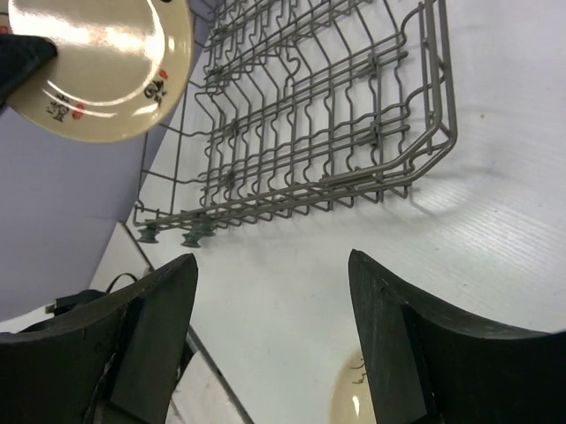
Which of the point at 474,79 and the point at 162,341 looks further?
the point at 474,79

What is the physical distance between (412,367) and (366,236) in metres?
0.275

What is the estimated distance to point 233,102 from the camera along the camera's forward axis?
1.800ft

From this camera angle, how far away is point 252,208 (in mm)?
449

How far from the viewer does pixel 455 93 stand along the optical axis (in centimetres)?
31.6

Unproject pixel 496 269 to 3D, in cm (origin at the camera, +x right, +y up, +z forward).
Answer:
(16.3, -4.2, 26.6)

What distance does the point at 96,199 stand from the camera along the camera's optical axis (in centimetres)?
69.0

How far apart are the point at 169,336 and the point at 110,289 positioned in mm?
661

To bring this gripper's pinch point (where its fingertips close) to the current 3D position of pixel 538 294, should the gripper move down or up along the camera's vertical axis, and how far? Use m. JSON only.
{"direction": "down", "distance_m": 0.038}

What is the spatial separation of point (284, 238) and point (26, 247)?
0.544 meters

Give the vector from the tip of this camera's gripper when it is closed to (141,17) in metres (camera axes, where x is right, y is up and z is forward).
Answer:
(-0.092, 0.153, 0.085)

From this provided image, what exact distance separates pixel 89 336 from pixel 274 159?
1.284 feet

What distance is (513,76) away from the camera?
0.287 metres

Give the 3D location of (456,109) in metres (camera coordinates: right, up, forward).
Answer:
(0.155, 0.095, 0.313)

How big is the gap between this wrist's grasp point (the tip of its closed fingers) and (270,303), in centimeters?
27.6

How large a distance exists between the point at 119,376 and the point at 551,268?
0.280m

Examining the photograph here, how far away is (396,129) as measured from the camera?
33.8 cm

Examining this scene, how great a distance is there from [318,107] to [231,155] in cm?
16.0

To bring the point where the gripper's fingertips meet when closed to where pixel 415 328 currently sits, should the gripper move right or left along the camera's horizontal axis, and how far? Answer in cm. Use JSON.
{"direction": "right", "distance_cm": 3.3}

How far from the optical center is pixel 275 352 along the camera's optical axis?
15.34 inches

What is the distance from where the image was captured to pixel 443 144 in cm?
26.6

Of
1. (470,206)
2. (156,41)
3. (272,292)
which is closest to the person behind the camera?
(156,41)

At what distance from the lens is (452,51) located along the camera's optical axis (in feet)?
1.072

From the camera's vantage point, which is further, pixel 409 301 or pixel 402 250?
pixel 402 250

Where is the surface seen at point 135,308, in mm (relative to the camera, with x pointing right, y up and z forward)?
(-38, -24, 89)

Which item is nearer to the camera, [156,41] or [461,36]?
[156,41]

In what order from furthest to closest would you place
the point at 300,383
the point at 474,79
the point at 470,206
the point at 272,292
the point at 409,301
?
the point at 272,292 > the point at 300,383 > the point at 474,79 > the point at 470,206 > the point at 409,301
